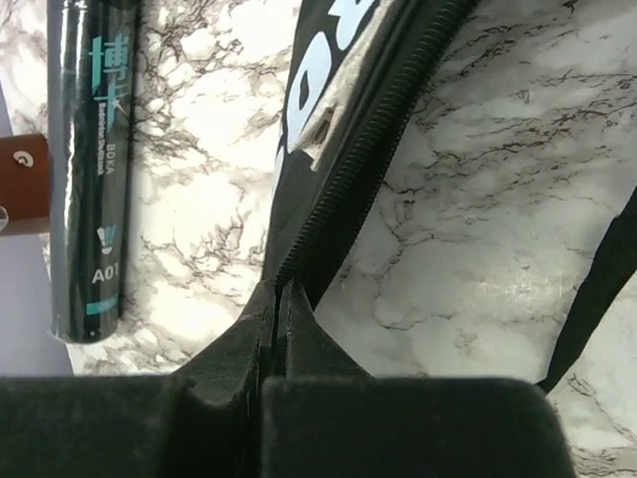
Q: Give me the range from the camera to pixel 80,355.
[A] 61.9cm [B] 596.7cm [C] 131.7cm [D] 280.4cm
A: [A]
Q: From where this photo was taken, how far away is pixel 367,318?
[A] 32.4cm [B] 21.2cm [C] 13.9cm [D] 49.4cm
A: [A]
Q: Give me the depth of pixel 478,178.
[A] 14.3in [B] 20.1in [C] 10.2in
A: [C]
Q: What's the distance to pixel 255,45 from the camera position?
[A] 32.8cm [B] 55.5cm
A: [A]
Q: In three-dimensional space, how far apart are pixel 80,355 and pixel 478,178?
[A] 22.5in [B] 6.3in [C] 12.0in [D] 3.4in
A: [A]
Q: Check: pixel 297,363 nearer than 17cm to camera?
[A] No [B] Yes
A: [B]
